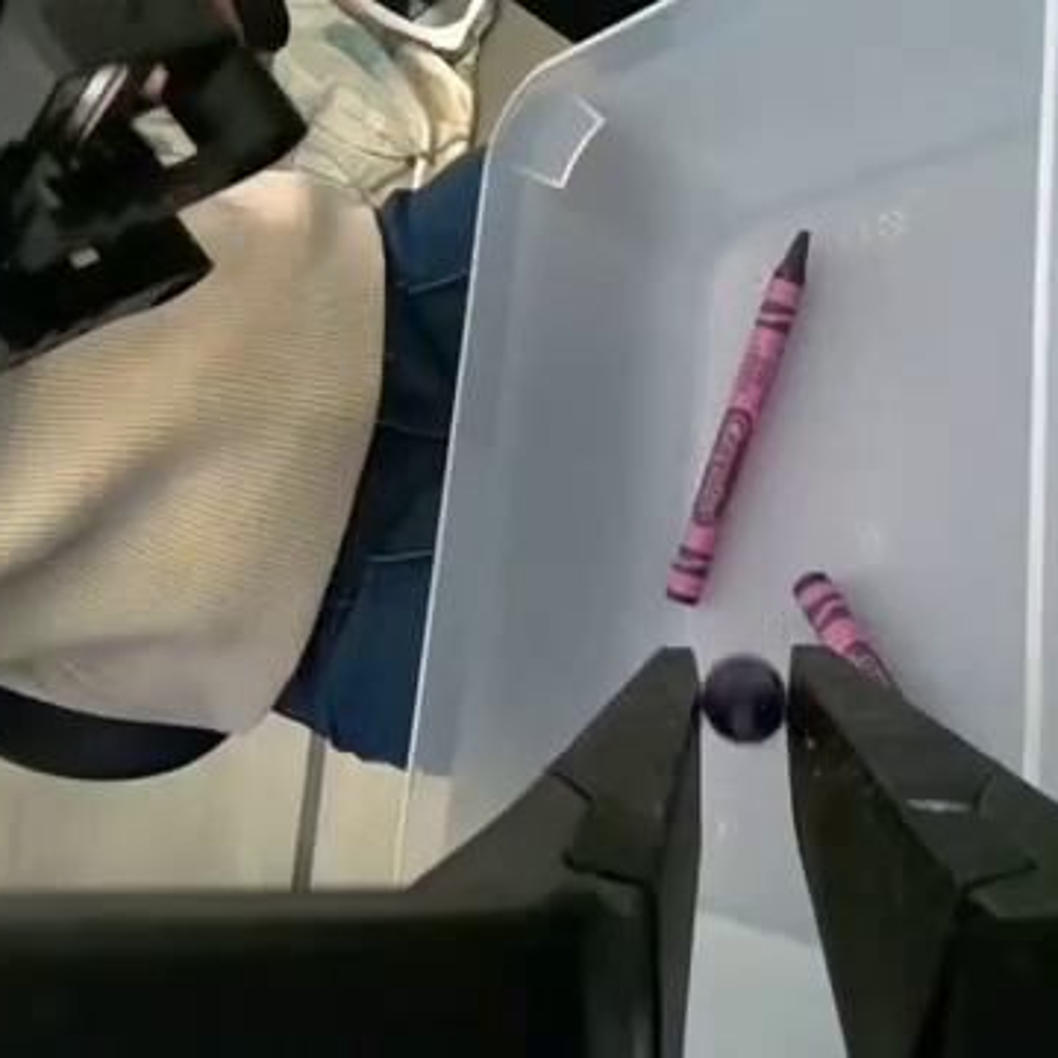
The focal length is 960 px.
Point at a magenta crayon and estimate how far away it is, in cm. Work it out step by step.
Location: (780, 304)
Endpoints: (680, 599), (805, 232)
Span in the image = √((805 - 680)² + (599 - 232)²) = 388 px
Real span ≈ 8.8 cm
Distance from the camera = focal length × real span / span in the image = 960 × 8.8 / 388 = 21.8 cm
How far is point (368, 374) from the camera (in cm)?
50.3
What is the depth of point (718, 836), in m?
0.212
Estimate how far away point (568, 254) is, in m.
0.214
